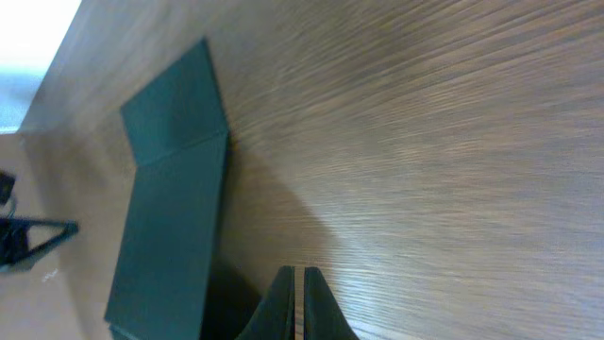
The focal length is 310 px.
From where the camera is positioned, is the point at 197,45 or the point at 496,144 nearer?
the point at 496,144

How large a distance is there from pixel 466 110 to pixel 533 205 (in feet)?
0.169

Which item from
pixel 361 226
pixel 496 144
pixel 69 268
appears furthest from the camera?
pixel 69 268

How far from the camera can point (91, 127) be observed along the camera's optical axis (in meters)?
0.485

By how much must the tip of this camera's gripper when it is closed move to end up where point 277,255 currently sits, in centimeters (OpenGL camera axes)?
(-1.7, -3.7, -15.9)

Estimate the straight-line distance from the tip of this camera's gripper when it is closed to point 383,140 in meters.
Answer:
0.107

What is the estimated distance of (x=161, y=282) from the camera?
267mm

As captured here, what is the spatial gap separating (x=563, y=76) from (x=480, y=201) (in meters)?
0.062

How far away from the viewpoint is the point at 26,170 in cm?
83.8

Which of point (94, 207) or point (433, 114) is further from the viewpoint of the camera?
point (94, 207)

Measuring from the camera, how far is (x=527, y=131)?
0.435 ft

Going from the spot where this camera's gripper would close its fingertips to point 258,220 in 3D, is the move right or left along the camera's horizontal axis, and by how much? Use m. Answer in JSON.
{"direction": "left", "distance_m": 0.035}

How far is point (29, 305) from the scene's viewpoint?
80.0 centimetres

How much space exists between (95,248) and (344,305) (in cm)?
58.3

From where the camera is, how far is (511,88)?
133mm

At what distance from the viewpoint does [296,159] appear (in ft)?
0.724

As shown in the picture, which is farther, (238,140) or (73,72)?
(73,72)

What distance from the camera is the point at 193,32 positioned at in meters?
0.272

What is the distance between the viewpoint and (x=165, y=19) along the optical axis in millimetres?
297

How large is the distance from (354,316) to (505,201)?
12.8cm

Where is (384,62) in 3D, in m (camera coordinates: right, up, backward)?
(0.047, 0.058, -0.167)

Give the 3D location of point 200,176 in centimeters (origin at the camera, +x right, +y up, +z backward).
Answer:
(-8.6, -0.6, -26.7)

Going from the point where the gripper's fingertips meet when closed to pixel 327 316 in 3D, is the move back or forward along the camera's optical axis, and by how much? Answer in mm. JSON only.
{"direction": "back", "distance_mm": 32}

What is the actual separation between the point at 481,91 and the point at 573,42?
34 mm

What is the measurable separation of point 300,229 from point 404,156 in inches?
3.91

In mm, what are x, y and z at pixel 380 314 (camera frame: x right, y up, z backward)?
(54, -95, -200)

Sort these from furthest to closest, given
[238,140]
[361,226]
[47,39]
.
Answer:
[47,39], [238,140], [361,226]
